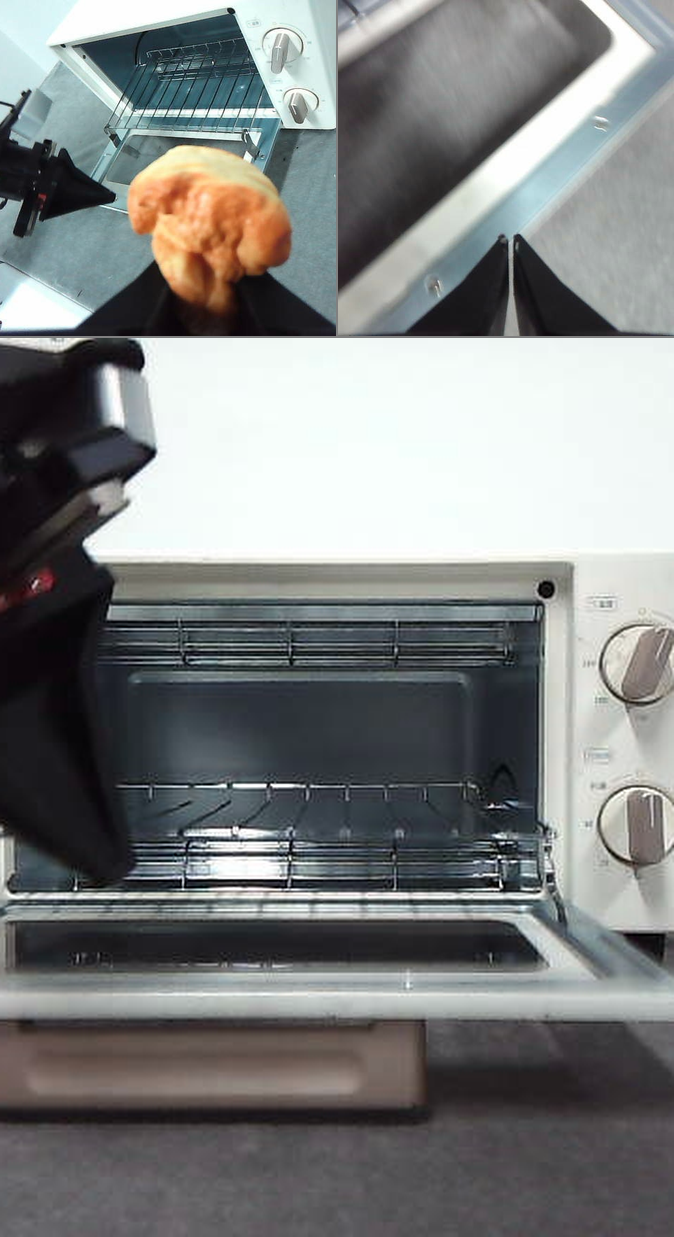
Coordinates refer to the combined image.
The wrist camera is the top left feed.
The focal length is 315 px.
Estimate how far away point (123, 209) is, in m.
0.486
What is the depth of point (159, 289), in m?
0.081
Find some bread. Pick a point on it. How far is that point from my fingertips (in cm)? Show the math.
Where the fingertips would meet: at (205, 242), depth ≈ 12.3 cm
Bread: at (208, 221), depth ≈ 7.8 cm
Forward = object depth - fingertip depth = 7.8 - 12.3 = -4.5 cm
Right of the fingertips ≈ 0.0 cm
Down from the fingertips ≈ -1.6 cm
Straight-line distance = sqrt(forward^2 + right^2 + down^2) = sqrt((-4.5)^2 + 0.0^2 + (-1.6)^2) = 4.8 cm
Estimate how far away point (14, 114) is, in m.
0.326
